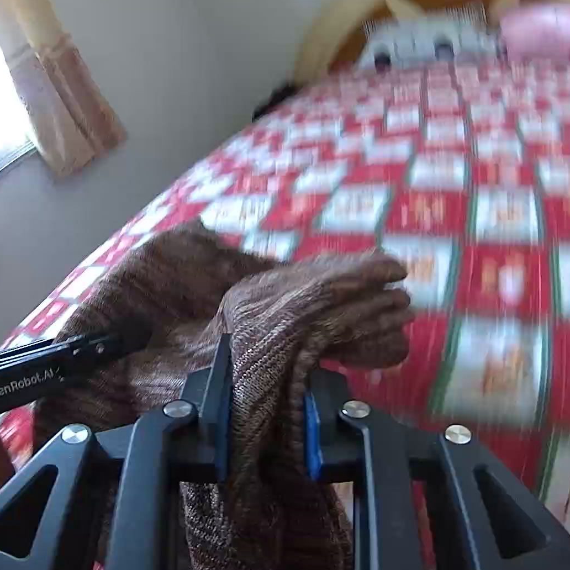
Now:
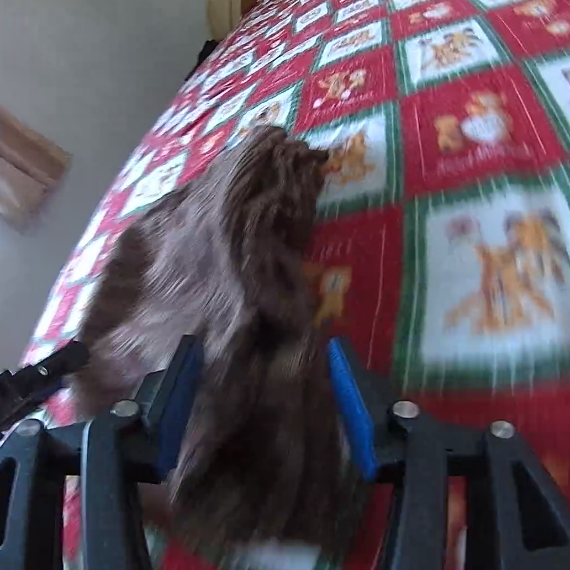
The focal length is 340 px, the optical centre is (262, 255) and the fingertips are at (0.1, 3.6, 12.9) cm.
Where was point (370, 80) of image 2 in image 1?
[447, 216]
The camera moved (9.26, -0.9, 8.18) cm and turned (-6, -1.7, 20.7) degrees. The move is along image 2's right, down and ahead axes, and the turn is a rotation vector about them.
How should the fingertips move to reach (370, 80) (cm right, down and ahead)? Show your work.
Same point in image 1: (447, 216)
Lens distortion: too large to triangulate
Depth by eye ~ 23.6 cm
Right of the camera ~ 8.7 cm
Down from the camera ~ -14.0 cm
From the fingertips = (right, down, depth) - fingertips = (8.7, -14.0, 23.6) - (0.1, 3.6, 12.9) = (8.6, -17.6, 10.7) cm
Between the fingers? no
